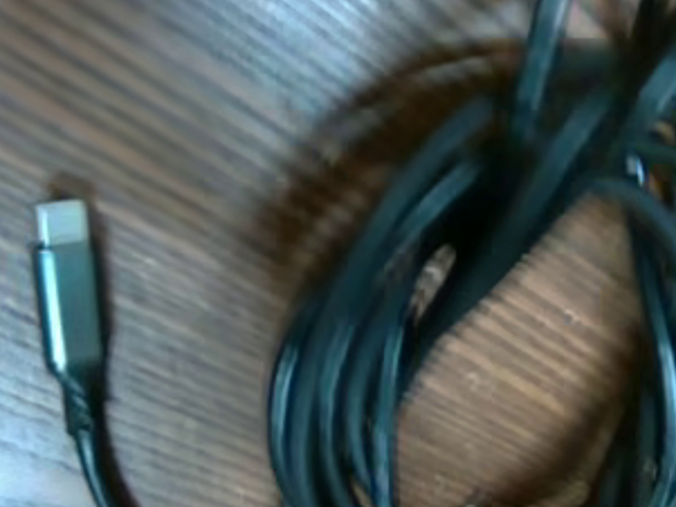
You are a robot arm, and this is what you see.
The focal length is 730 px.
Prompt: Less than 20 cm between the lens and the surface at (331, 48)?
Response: Yes

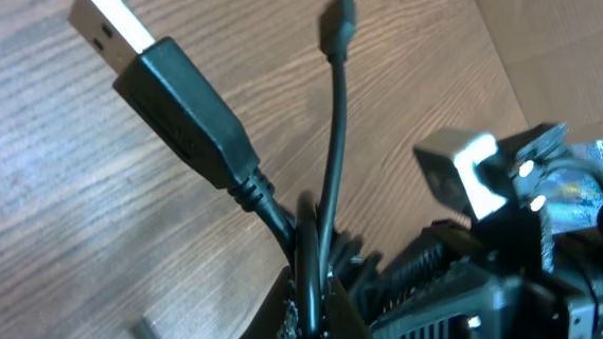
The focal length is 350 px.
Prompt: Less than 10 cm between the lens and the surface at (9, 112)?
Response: No

